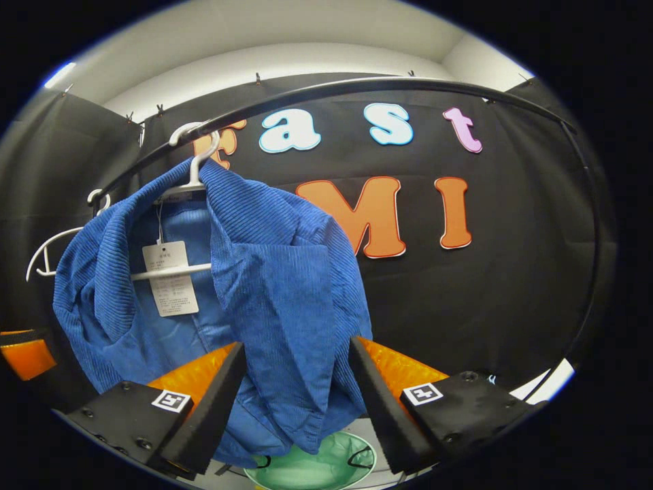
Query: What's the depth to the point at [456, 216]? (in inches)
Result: 30.8 inches.
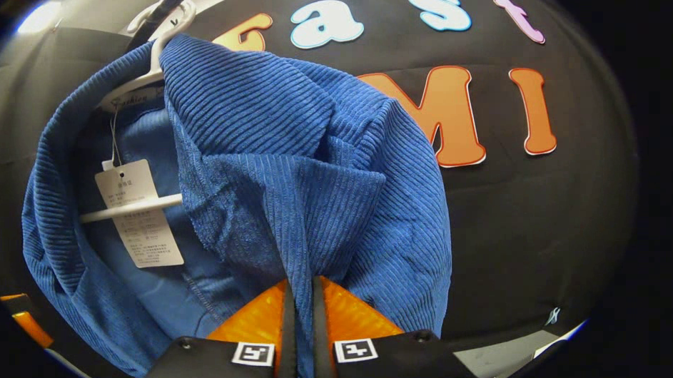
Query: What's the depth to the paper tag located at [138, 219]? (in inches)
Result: 4.5 inches.
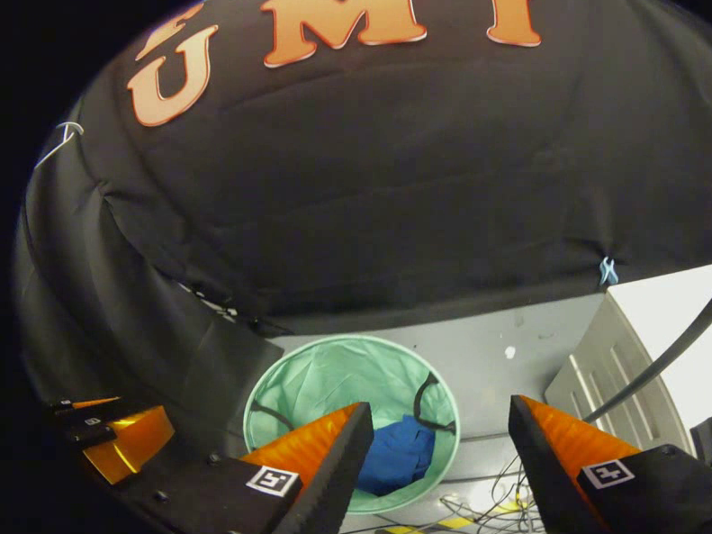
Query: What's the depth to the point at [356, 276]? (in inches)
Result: 38.4 inches.
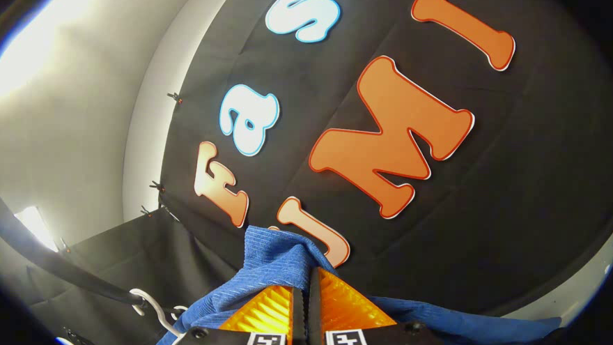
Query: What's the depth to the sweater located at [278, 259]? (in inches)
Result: 5.4 inches.
